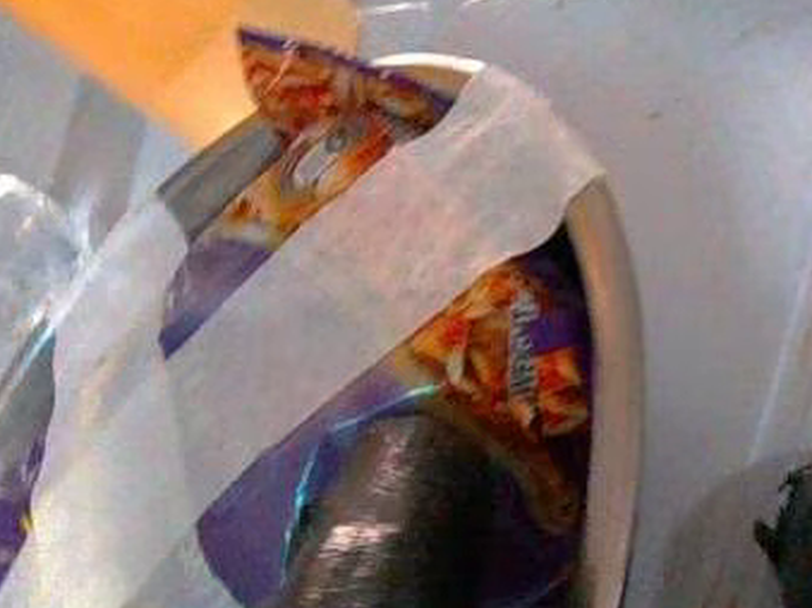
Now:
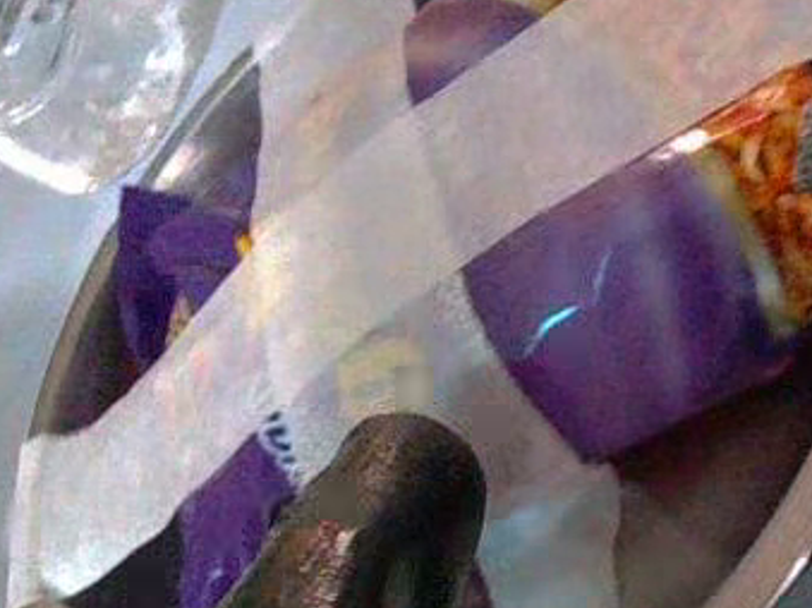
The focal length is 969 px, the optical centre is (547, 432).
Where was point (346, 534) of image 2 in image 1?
on the gripper
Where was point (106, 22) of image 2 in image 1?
out of view
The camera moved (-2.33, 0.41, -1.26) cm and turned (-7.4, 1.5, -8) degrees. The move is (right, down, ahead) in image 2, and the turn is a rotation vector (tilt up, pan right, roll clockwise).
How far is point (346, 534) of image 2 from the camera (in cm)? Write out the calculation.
In image 1: it moves with the camera, so can't triangulate
Depth by eye ≈ 7.5 cm
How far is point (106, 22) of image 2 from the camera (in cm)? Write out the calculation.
In image 1: out of view, so can't triangulate
Depth by eye ≈ 23.9 cm
